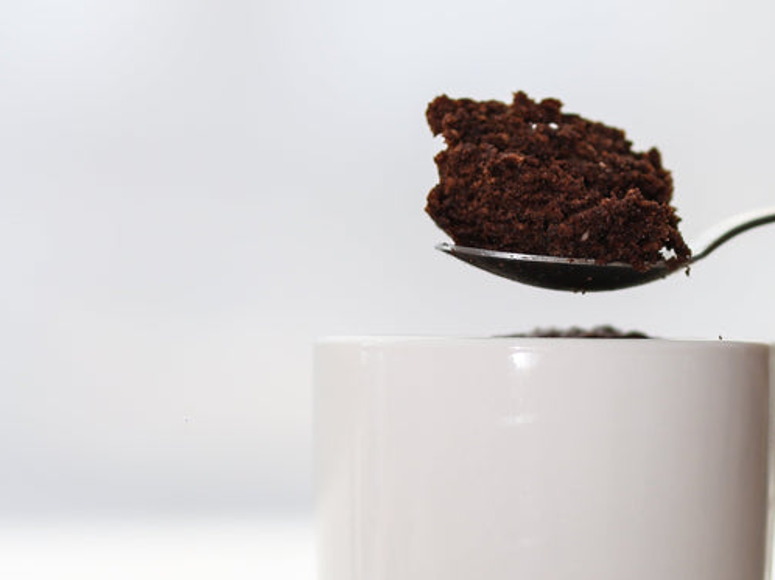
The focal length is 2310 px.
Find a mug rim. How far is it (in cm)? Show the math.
Pixel: (534, 341)
Edge pixels: (313, 341), (774, 344)
Apparent span = √((774 − 313)² + (344 − 341)²) = 461 px
True span ≈ 8.1 cm
Depth = focal length × true span ÷ apparent span = 2310 × 8.1 ÷ 461 = 40.6 cm
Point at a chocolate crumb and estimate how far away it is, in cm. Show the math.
Pixel: (550, 185)
Edge pixels: (428, 123), (690, 251)
Apparent span = √((690 − 428)² + (251 − 123)²) = 292 px
True span ≈ 5.5 cm
Depth = focal length × true span ÷ apparent span = 2310 × 5.5 ÷ 292 = 43.5 cm
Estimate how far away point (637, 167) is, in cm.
43.8
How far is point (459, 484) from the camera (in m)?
0.410
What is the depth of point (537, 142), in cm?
43.5
